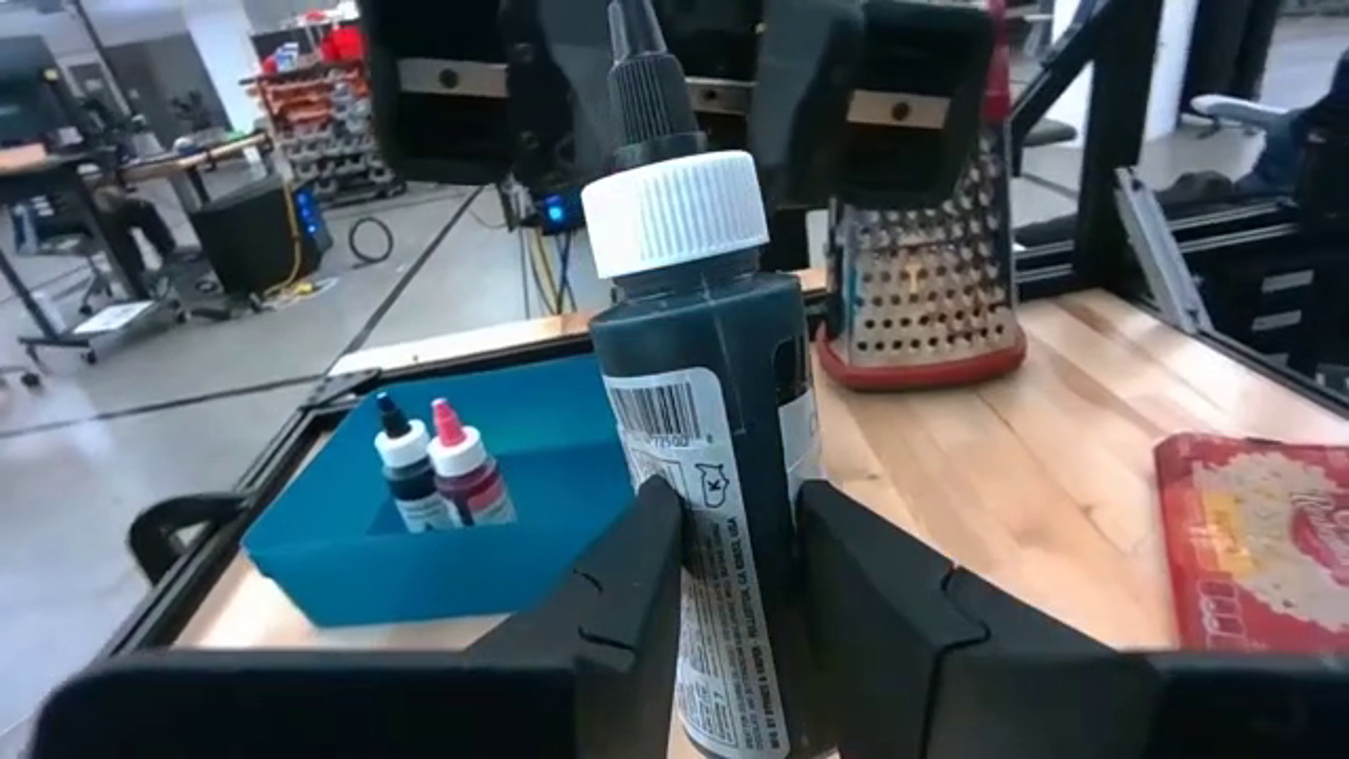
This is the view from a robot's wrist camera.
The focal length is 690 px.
### With y pointing up, when moving the mouse from the white cap at column 677, row 209 to the pink bottle at column 471, row 485, is the vertical offset negative or positive?
negative

### Sweeping a vertical line from the image's left edge toward its right, would it reach the pink bottle at column 471, row 485 before the white cap at column 677, row 209?
yes

### If a wiper moved leftward across the whole photo, which would it pass later, the white cap at column 677, row 209 or the pink bottle at column 471, row 485?
the pink bottle

### If this were one lens of a stereo pair, which would show the smaller disparity between left and right images: the black nozzle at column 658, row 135 or the pink bottle at column 471, row 485?
the pink bottle

